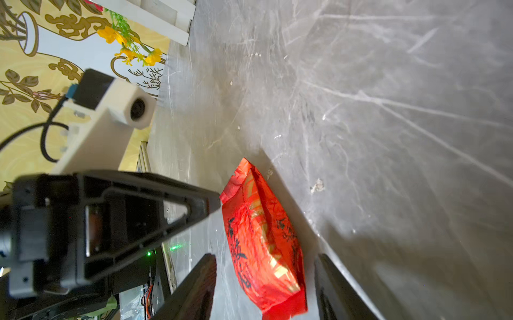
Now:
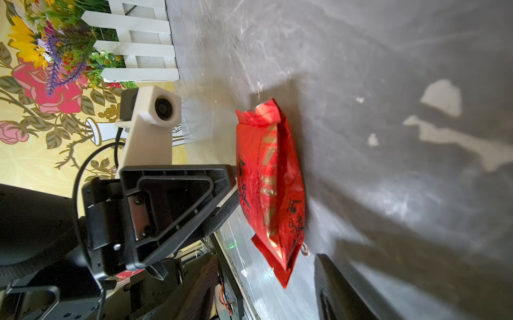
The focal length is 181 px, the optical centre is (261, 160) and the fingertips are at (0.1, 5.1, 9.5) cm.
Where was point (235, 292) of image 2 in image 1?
[164, 294]
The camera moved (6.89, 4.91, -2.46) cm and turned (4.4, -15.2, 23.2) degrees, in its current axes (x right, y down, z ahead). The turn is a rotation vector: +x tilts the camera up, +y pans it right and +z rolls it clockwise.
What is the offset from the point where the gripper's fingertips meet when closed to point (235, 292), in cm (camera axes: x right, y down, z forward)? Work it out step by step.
Match in image 1: (164, 294)
Lens distortion: small, but non-square pixels can throw off triangulation
Depth: about 29.6 cm
Right of the camera: about -4.3 cm
Down from the camera: about 20.3 cm
From the fingertips = (right, down, depth) - fingertips = (-4.3, 20.3, 29.6) - (0.1, 5.1, 9.5) = (-4.4, 15.2, 20.1) cm
Between the fingers? no
